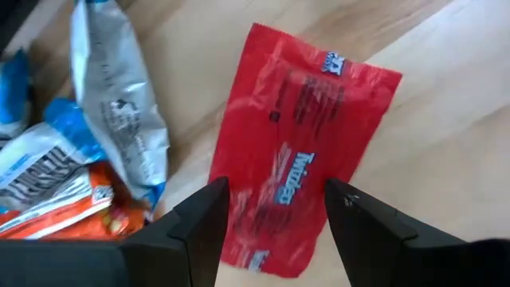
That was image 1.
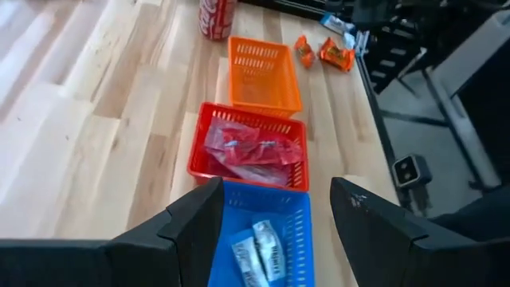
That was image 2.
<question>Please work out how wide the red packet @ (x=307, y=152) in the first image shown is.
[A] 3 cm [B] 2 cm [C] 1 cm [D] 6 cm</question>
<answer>[D] 6 cm</answer>
